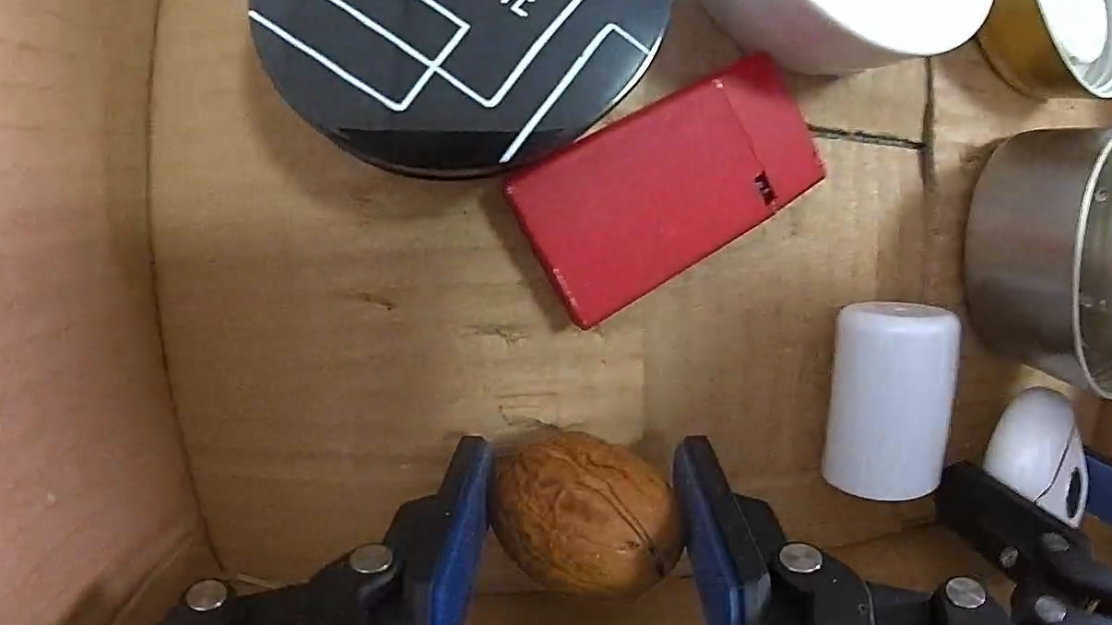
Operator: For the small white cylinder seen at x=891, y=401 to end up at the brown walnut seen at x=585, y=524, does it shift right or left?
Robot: left
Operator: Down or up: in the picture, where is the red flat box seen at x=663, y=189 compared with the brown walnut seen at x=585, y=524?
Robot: up
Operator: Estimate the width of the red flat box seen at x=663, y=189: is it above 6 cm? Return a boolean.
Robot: False
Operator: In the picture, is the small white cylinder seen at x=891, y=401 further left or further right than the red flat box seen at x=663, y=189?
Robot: right
